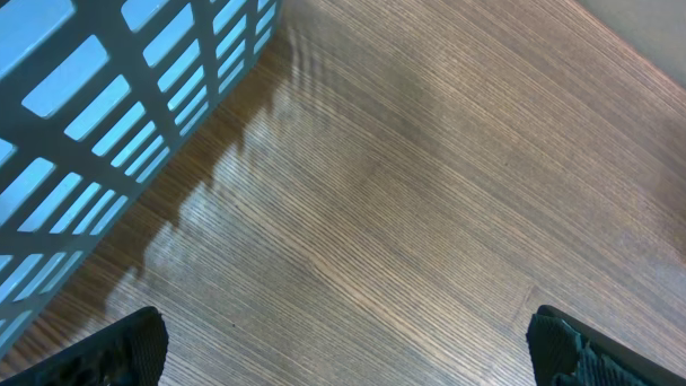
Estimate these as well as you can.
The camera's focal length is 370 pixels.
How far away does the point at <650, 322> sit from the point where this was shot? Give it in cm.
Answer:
31.3
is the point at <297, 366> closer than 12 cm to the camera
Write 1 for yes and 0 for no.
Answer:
0
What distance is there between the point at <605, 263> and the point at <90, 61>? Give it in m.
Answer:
0.385
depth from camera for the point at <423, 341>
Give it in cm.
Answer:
27.4
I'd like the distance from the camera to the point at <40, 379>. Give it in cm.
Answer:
6.1
